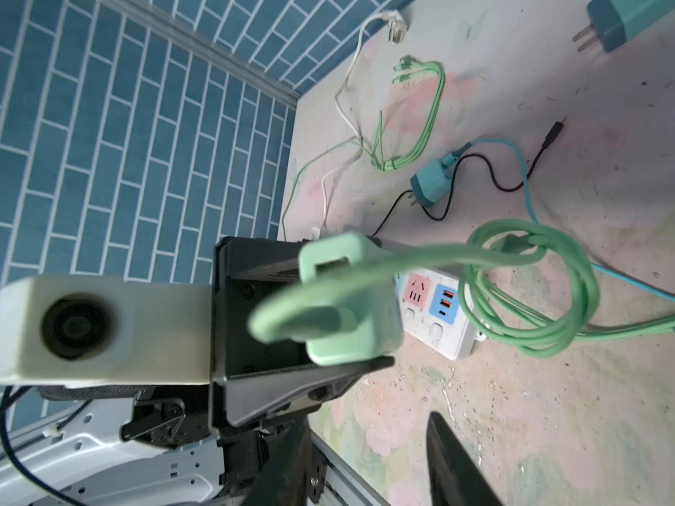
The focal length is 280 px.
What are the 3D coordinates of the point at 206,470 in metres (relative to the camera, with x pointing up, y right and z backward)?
(-0.288, -0.183, -0.410)

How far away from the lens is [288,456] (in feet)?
0.240

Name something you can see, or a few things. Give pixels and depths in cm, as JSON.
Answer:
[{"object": "white power strip", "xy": [438, 315], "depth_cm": 30.4}, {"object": "coil", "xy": [530, 285], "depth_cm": 26.0}]

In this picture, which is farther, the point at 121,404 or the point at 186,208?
the point at 186,208

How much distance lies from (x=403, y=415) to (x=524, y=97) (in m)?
0.378

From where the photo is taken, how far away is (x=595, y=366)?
0.209 meters

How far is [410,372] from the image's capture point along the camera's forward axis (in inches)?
14.08

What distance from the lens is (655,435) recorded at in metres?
0.175

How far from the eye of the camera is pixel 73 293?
11.1 cm

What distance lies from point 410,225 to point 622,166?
228mm

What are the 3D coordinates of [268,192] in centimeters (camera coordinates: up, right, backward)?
(15.6, -19.1, -83.6)

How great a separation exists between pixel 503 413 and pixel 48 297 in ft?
1.081

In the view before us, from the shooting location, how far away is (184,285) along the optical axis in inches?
6.17

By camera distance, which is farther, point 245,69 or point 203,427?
point 245,69

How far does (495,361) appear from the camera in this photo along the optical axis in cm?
27.4

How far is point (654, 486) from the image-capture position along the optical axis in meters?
0.171

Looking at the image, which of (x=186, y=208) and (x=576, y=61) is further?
(x=186, y=208)

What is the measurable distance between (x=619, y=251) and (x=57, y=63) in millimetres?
907
